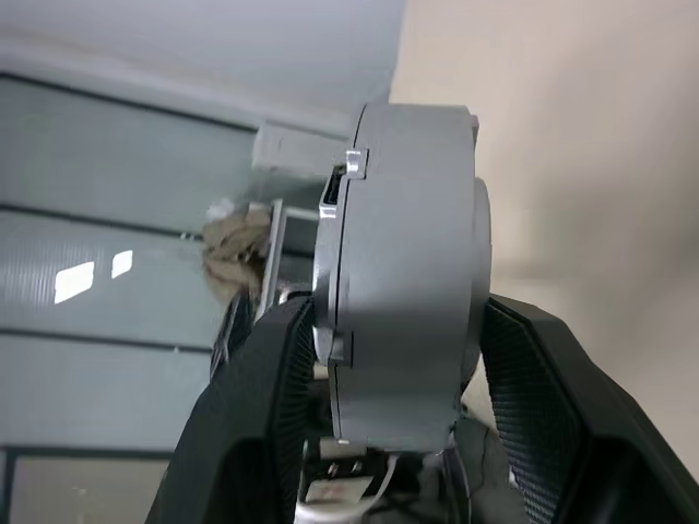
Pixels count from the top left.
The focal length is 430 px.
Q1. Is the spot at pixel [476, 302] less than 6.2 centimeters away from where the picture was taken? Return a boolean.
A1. False

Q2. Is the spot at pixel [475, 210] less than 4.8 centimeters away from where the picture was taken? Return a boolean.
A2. False

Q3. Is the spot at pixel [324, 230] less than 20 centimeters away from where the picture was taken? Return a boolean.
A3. True

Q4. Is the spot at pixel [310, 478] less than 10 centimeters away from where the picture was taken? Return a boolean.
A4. False

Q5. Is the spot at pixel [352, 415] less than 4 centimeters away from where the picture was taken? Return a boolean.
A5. False

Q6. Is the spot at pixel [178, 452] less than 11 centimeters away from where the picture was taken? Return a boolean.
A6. True

